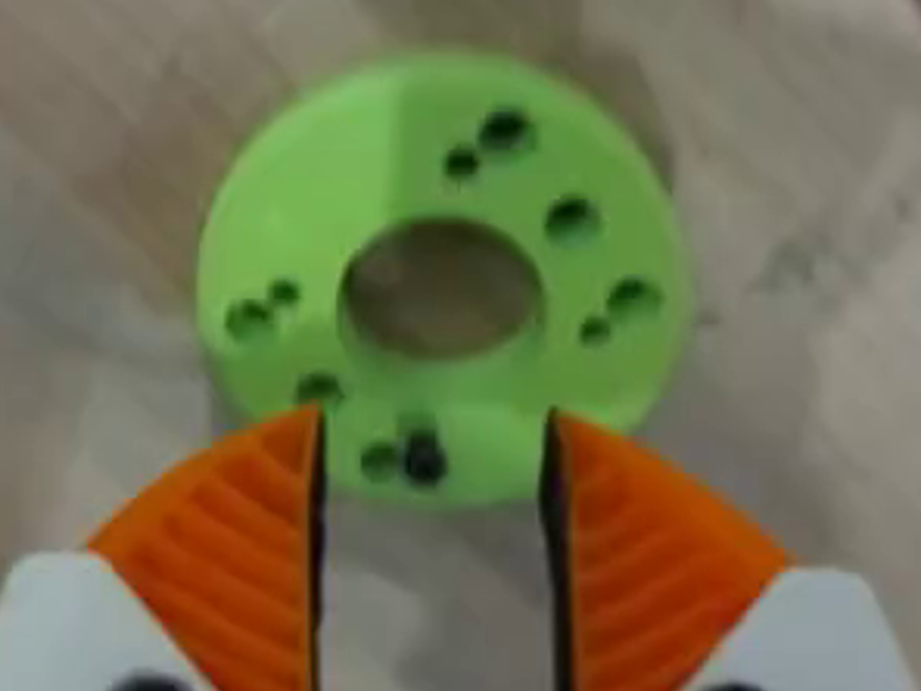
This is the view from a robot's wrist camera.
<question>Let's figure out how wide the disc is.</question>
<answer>Width-wise, the disc comes in at 3.5 inches.</answer>
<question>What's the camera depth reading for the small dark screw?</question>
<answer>Along the camera's viewing axis, the small dark screw is 8.7 inches out.</answer>
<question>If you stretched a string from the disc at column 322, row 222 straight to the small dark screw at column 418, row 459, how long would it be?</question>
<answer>The vector from the disc to the small dark screw has a length of 2.0 inches.</answer>
